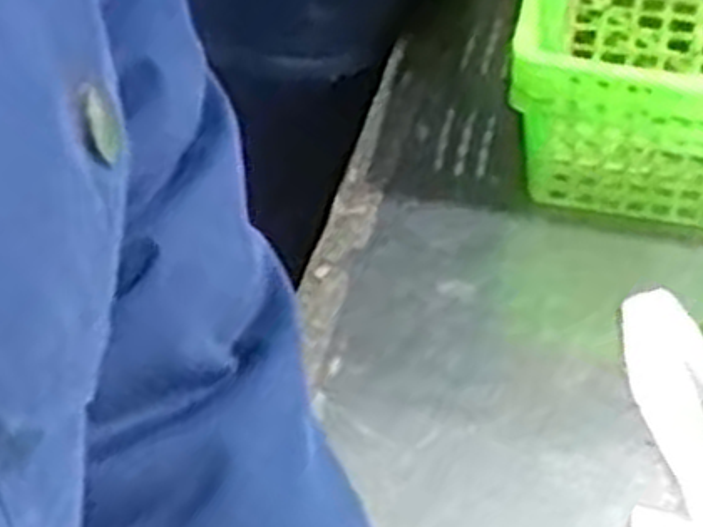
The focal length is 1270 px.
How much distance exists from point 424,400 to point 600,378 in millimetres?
91

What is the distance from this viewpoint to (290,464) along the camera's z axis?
344mm

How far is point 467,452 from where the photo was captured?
620mm

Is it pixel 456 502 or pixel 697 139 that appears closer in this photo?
pixel 456 502

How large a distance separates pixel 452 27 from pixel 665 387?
335mm

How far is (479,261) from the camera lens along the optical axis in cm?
70.4

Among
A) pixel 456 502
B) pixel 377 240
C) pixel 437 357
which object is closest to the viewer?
pixel 456 502

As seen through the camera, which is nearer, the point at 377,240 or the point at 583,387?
the point at 583,387

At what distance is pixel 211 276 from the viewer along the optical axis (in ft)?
1.211

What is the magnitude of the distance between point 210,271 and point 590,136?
37.2cm

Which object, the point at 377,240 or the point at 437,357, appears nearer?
the point at 437,357

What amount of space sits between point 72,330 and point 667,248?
1.910 ft

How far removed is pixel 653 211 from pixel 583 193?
4.2cm

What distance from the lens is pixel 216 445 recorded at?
0.339 m

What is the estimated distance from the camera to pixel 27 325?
7.12 inches

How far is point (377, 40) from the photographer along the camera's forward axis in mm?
849

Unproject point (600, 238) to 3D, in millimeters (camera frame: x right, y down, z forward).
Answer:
(144, -15, 731)

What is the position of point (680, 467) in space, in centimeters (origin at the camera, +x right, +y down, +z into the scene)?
(16.2, 10.0, 61.4)

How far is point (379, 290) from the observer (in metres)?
0.705

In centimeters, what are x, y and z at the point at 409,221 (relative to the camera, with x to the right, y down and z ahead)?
(3.4, -2.4, 73.9)

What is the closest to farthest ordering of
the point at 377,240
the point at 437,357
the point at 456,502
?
1. the point at 456,502
2. the point at 437,357
3. the point at 377,240

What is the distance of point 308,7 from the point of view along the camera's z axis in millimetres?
827

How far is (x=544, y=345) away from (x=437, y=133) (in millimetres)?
182
